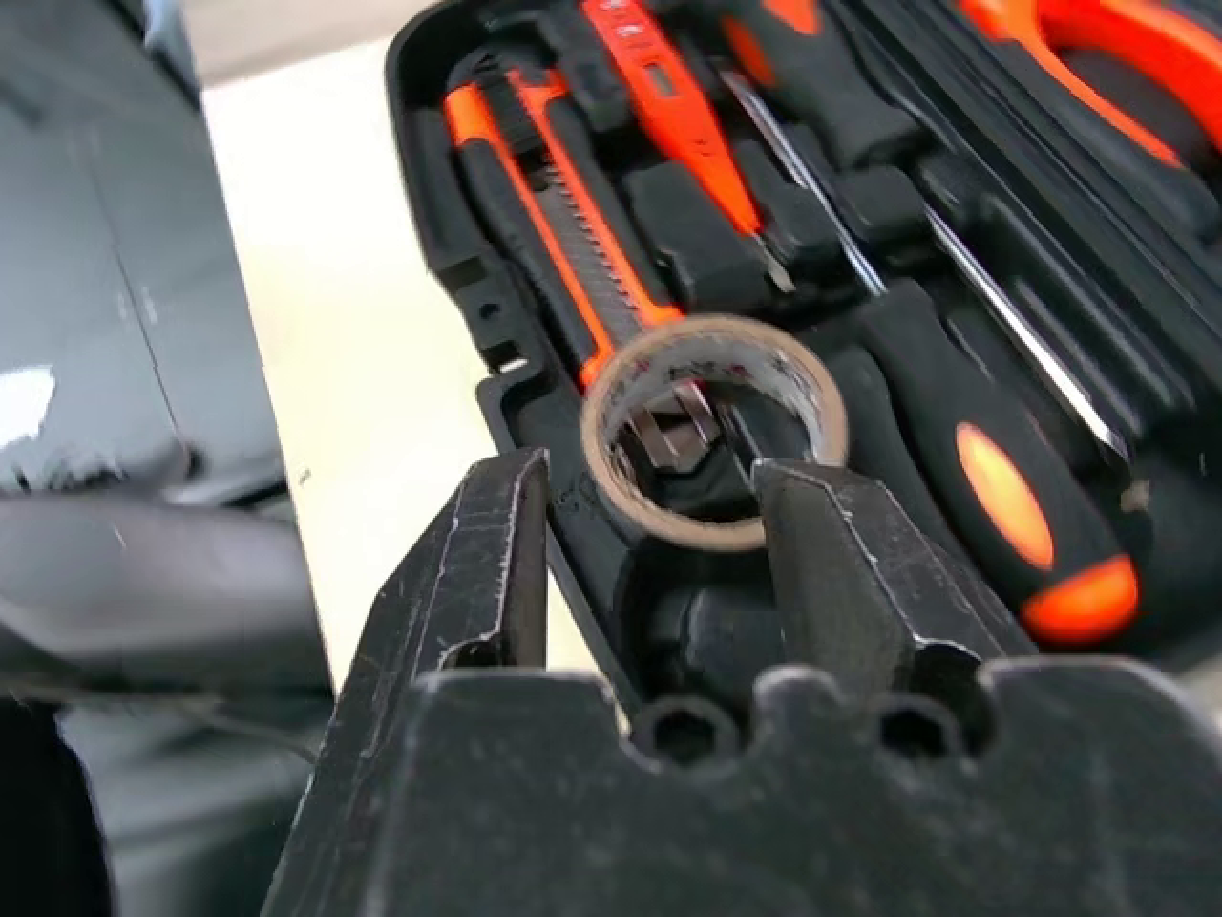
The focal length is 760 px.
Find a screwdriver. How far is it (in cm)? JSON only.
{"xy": [673, 109], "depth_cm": 20.9}
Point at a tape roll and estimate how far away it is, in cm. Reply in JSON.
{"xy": [711, 348], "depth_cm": 15.8}
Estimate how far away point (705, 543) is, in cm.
14.1
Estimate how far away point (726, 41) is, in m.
0.224
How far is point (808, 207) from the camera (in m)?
0.187
